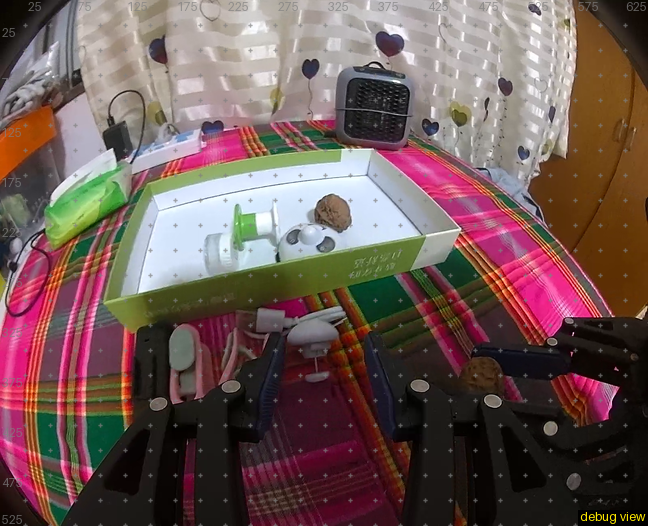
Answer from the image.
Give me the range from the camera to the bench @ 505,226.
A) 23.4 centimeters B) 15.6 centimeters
A) 23.4 centimeters
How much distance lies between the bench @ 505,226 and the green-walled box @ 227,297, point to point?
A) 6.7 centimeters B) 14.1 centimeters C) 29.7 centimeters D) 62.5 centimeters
C) 29.7 centimeters
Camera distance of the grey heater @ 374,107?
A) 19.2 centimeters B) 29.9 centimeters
B) 29.9 centimeters
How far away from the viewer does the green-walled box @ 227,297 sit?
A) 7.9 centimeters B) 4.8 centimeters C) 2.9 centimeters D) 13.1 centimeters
D) 13.1 centimeters
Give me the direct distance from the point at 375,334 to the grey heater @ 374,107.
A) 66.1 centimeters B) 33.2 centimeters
B) 33.2 centimeters
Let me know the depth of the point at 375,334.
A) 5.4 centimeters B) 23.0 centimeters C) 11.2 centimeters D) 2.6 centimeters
C) 11.2 centimeters
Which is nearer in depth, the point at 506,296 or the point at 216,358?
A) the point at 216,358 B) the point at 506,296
A) the point at 216,358
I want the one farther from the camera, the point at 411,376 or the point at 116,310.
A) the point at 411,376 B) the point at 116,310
B) the point at 116,310
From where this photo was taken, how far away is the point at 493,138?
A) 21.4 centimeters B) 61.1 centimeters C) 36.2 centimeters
B) 61.1 centimeters
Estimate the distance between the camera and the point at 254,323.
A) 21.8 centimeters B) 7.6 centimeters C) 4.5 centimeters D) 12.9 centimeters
D) 12.9 centimeters
